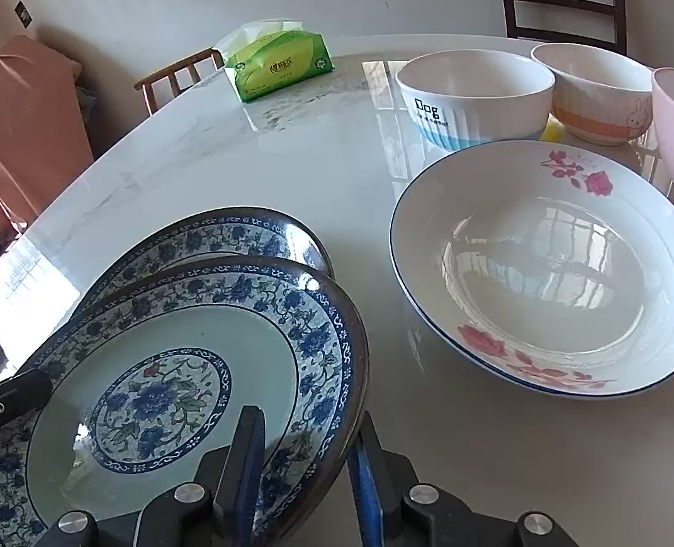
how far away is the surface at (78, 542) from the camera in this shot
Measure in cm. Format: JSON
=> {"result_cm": 4.9}
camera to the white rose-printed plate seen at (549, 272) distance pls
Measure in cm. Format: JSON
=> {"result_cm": 18.3}
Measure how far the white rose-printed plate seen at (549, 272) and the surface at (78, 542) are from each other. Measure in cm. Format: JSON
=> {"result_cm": 21.7}
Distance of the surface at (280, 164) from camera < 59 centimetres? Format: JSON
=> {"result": true}
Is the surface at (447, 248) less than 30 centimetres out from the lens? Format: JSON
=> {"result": true}
